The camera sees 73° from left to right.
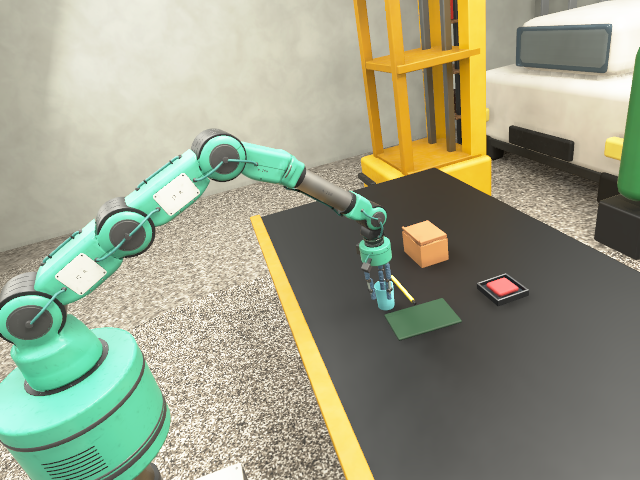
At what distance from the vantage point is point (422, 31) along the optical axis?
3509 millimetres

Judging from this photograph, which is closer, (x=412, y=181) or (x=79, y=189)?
(x=412, y=181)

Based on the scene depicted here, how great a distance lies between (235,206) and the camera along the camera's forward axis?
16.668 ft

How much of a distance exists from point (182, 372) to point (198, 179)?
80.66 inches

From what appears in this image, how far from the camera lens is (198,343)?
9.659 feet

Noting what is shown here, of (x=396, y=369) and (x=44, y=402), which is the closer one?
(x=44, y=402)

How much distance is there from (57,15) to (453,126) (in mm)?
4099

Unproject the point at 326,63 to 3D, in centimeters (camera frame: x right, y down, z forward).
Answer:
(8.0, -217.4, 532.9)

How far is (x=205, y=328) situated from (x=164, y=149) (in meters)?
2.942

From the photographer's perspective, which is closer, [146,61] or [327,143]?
[146,61]

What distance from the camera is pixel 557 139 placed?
375.0 centimetres

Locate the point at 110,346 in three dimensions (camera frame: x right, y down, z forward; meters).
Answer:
(-0.539, 0.274, 1.112)

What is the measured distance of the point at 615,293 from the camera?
1.398 meters

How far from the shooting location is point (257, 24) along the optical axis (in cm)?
494.5

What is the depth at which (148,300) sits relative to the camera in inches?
140.32

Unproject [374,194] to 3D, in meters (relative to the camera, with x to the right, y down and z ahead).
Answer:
(0.311, -0.260, 2.468)

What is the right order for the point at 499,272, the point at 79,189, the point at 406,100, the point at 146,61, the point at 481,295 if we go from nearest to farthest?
the point at 481,295 → the point at 499,272 → the point at 406,100 → the point at 146,61 → the point at 79,189

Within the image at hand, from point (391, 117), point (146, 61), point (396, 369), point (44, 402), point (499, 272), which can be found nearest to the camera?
point (44, 402)

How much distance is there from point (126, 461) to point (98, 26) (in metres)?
4.846

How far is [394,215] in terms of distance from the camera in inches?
86.05

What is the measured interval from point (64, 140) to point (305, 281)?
437.9 cm

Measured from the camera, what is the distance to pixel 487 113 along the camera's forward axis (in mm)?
4587

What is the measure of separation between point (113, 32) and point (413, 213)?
13.649ft
